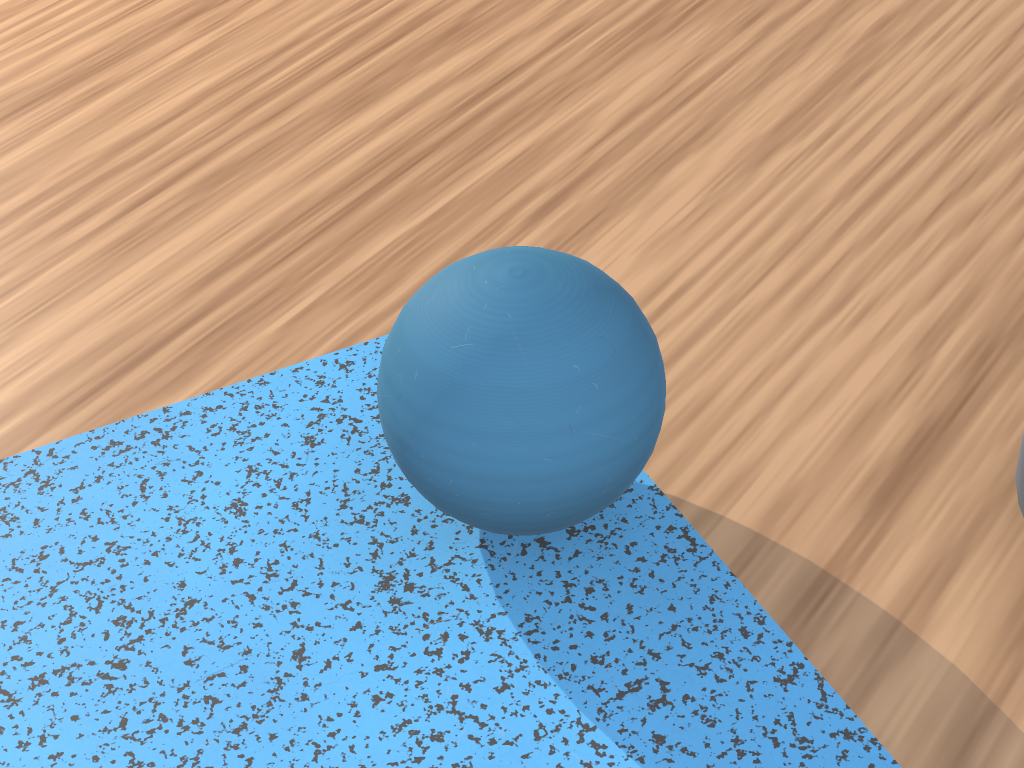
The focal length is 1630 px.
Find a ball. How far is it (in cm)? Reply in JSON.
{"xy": [521, 390], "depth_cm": 29.3}
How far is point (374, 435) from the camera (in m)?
0.356
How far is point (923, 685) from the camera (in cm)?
29.6
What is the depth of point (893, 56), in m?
0.484
